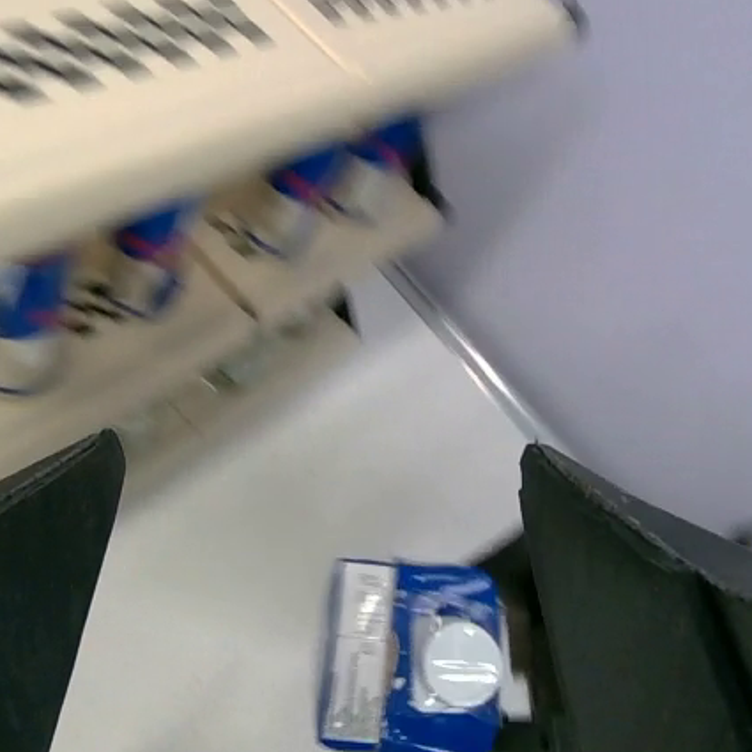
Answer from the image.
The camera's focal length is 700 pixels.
the white cap located at column 462, row 659 z-depth (cm):
24.7
the white cap located at column 462, row 659 span across (cm):
2.9
the white cap located at column 462, row 659 / the can located at column 18, row 298 distance (cm):
25.7
